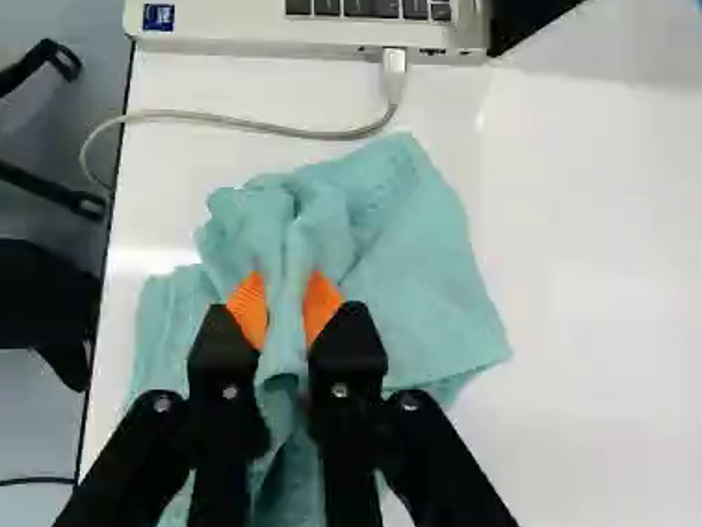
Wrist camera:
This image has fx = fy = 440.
**Question:** Tell me the distance between the surface at column 58, row 295 and the surface at column 667, row 282. No need to be exact.
**Answer:** Just about 650 millimetres.

**Question:** Let me know the depth of the surface at column 673, row 127. No need to be exact.
**Answer:** 306 millimetres.

**Question:** distance from the surface at column 364, row 487 to the surface at column 344, row 58? No need to be exact.
**Answer:** Around 235 millimetres, point to point.

**Question:** Please give distance of the surface at column 673, row 127 from the surface at column 636, row 227. No need to be exact.
**Answer:** The distance is about 76 millimetres.

